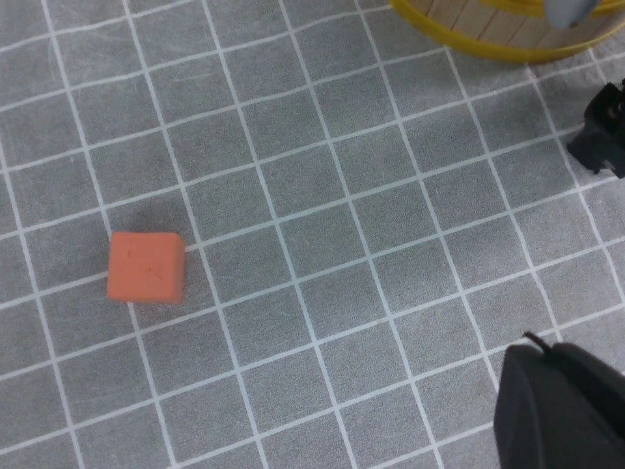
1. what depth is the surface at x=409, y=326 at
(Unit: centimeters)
35.2 centimeters.
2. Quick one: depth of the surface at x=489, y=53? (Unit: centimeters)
38.7 centimeters.
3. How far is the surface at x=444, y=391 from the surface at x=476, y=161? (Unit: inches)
5.8 inches.
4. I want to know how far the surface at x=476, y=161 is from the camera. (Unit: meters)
0.380 meters.
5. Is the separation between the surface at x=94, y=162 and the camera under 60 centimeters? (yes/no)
Yes.
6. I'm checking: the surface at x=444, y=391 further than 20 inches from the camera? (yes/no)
No.
